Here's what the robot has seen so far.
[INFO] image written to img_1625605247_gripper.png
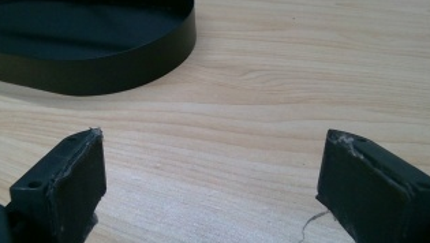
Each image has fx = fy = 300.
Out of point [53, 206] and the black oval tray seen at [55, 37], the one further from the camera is the black oval tray seen at [55, 37].
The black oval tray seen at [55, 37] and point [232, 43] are 17 cm apart.
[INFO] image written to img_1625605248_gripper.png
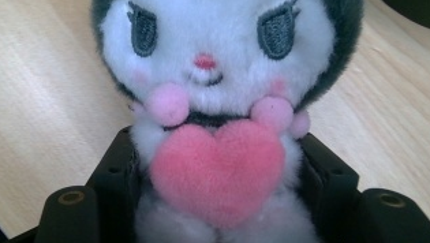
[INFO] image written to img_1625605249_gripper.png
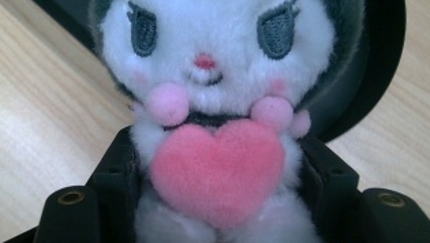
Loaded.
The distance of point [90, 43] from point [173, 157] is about 14 cm.
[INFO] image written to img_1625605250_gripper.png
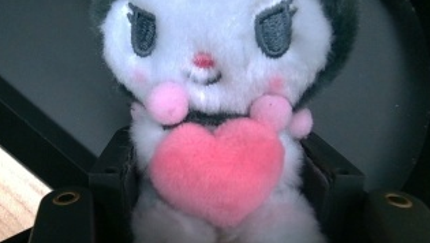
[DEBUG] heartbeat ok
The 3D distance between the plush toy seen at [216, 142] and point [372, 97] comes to 9 cm.
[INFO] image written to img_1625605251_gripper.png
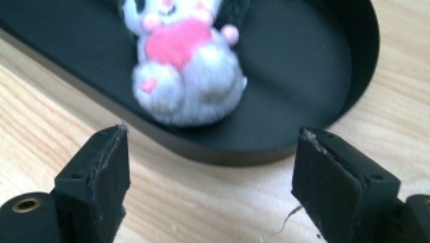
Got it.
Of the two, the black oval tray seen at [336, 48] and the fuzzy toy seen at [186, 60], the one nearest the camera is the fuzzy toy.
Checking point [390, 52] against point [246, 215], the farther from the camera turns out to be point [390, 52].
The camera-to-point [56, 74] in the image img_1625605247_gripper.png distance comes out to 20 cm.
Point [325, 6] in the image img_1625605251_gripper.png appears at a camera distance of 21 cm.
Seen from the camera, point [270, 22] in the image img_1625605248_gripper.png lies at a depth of 7 cm.
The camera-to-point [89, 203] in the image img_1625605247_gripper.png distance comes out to 8 cm.
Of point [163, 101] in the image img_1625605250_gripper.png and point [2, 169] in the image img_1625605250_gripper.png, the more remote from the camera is point [2, 169] in the image img_1625605250_gripper.png.
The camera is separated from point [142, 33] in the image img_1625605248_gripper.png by 7 cm.
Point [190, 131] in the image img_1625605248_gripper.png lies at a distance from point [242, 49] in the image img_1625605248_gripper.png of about 2 cm.
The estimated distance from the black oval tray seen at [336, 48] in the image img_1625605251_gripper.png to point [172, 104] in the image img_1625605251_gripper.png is 12 cm.
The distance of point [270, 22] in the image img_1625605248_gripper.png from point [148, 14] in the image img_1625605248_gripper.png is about 3 cm.
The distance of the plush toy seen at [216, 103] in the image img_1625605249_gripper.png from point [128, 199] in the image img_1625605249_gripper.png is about 3 cm.
